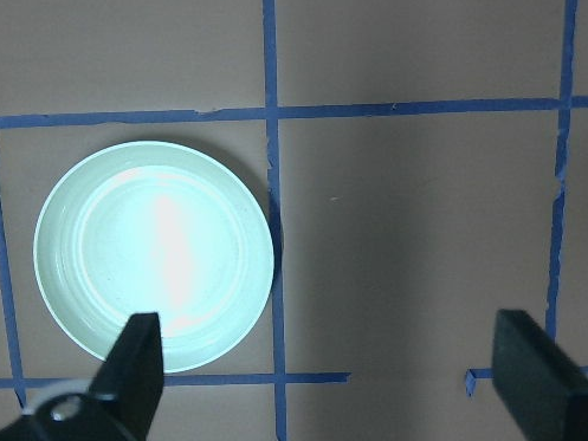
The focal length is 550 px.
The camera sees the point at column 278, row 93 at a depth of 0.442m.
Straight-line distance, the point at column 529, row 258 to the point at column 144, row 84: 0.353m.
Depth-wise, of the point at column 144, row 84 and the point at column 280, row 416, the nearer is the point at column 144, row 84.
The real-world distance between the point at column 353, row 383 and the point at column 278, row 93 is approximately 0.265m.
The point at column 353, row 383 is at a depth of 0.505m.
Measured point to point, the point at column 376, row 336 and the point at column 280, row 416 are 0.116m apart.
